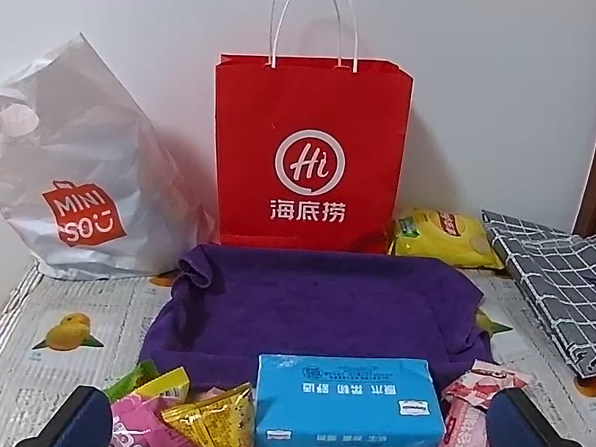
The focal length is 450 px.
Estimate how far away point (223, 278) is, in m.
0.572
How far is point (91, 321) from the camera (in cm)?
49.3
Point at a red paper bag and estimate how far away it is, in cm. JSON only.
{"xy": [312, 152], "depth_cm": 52.6}
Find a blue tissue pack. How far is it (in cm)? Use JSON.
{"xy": [346, 412], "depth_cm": 34.1}
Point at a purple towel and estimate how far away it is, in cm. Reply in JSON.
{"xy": [308, 313], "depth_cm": 53.0}
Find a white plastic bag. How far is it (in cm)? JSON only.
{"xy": [73, 186], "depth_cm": 46.8}
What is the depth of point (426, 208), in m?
0.726
